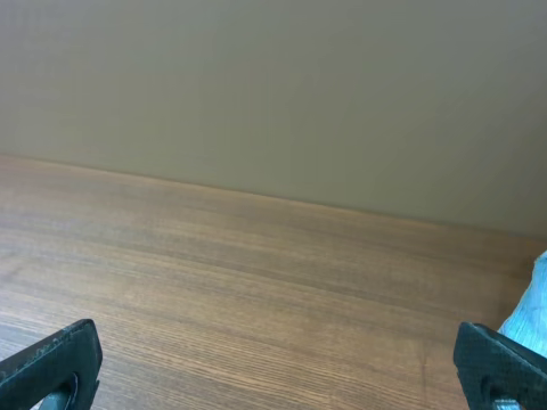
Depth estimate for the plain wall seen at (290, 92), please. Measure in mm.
It's about 569 mm away.
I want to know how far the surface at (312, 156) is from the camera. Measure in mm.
Estimated at 603 mm.
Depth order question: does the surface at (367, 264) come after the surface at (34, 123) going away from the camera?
no
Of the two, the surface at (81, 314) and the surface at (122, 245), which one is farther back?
The surface at (122, 245) is deeper.
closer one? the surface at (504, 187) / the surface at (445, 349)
The surface at (445, 349) is nearer the lens.
